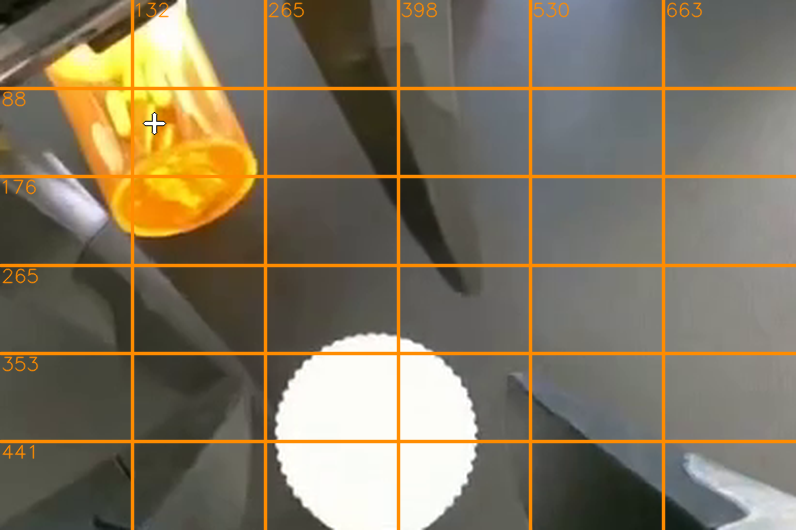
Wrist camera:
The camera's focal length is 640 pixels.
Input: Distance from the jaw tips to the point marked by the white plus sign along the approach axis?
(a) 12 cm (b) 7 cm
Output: (b) 7 cm
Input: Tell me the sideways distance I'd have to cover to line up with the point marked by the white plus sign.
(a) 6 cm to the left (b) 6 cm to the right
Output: (a) 6 cm to the left
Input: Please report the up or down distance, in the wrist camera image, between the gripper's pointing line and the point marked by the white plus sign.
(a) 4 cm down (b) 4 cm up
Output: (b) 4 cm up
